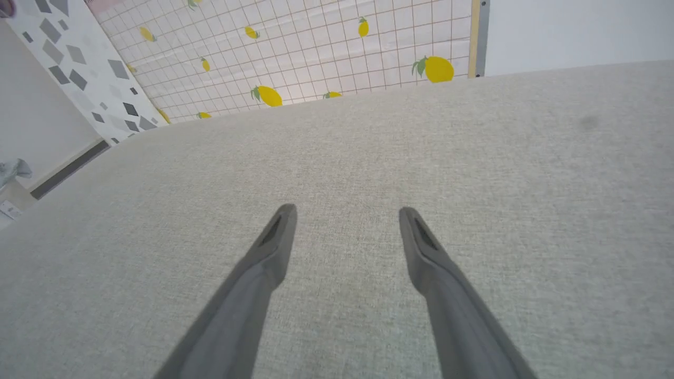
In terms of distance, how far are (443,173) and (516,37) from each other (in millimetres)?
925

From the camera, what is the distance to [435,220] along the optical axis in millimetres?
159

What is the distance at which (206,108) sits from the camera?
108.1 centimetres

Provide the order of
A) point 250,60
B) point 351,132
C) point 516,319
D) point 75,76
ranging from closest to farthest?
1. point 516,319
2. point 351,132
3. point 250,60
4. point 75,76

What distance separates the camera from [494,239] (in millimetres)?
141

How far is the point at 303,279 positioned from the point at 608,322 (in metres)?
0.14

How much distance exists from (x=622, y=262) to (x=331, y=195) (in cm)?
16.3

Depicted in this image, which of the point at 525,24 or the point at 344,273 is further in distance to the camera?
the point at 525,24

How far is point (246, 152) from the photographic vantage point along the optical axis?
0.29 meters

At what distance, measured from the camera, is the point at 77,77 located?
112.2cm

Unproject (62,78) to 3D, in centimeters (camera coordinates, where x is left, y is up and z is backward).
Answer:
(129.0, 51.5, -115.4)

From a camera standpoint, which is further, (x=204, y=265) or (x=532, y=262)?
(x=204, y=265)

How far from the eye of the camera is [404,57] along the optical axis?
2.532ft

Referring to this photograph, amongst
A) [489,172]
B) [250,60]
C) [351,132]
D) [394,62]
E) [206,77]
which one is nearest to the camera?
[489,172]

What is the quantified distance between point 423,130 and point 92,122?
178.2 centimetres

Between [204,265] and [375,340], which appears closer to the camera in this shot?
[375,340]

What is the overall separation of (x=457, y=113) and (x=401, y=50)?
24.25 inches

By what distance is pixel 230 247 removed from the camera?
0.613 feet

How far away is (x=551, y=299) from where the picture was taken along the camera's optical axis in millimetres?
113

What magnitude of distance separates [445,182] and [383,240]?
6.3 centimetres

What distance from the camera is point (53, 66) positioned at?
110.8 cm

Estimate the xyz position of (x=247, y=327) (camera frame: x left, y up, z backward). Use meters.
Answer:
(0.023, -0.035, -0.065)

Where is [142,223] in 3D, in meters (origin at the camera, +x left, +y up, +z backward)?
(0.181, -0.034, -0.239)
